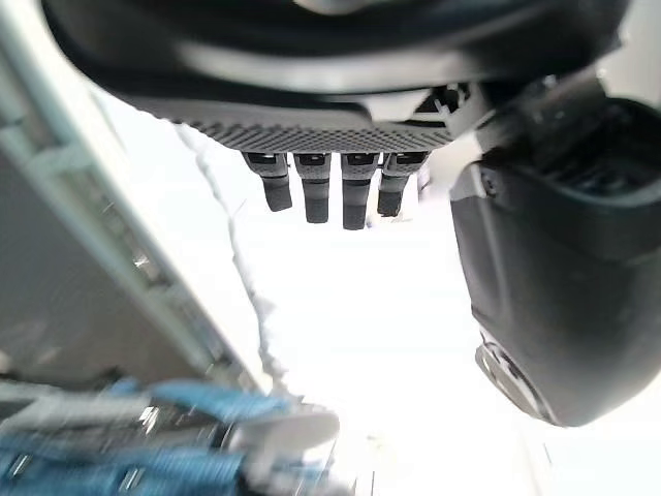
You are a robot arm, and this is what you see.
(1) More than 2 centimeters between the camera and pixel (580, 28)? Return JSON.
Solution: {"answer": true}
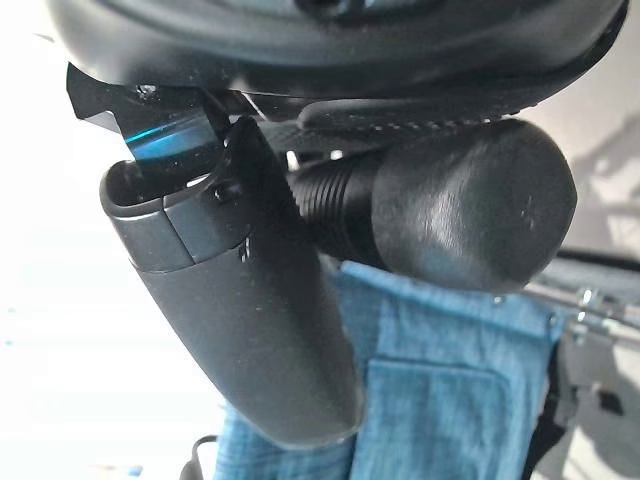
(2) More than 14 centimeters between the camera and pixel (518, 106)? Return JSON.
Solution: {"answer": false}
